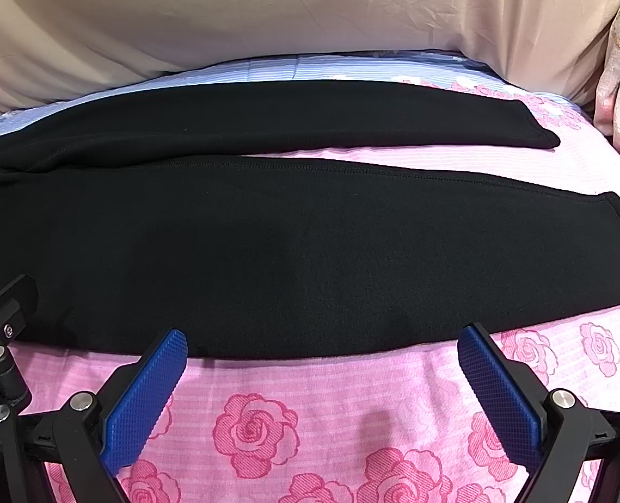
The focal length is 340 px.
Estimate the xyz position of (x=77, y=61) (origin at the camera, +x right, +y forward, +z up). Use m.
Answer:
(-0.383, 0.386, 0.300)

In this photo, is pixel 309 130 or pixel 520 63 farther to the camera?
pixel 520 63

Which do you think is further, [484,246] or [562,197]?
[562,197]

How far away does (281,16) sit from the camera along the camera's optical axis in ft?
1.17

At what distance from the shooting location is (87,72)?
1.339ft

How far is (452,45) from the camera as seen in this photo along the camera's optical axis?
42.9 cm

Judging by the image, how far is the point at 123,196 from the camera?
0.742ft

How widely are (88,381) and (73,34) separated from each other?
19.91 inches

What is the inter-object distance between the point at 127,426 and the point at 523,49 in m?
0.60

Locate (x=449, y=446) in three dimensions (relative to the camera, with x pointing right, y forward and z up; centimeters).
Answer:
(5.8, 11.8, -8.4)

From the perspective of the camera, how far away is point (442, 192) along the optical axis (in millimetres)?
225

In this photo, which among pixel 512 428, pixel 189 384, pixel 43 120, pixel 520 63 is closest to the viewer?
pixel 512 428

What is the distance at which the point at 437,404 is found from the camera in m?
0.13

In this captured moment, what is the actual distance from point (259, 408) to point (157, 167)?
204 mm

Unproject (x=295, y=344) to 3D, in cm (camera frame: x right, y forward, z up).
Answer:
(-0.7, 15.2, -4.3)

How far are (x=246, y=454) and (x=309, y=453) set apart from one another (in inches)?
1.01

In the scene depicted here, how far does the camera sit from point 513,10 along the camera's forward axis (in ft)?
1.10

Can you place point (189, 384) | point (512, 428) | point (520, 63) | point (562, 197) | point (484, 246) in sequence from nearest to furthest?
point (512, 428)
point (189, 384)
point (484, 246)
point (562, 197)
point (520, 63)

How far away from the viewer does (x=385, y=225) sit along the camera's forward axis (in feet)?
0.67

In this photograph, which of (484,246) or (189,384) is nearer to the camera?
(189,384)

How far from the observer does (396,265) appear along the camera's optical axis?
0.18 metres

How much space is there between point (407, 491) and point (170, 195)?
0.23 metres

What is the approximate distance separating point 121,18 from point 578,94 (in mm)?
751
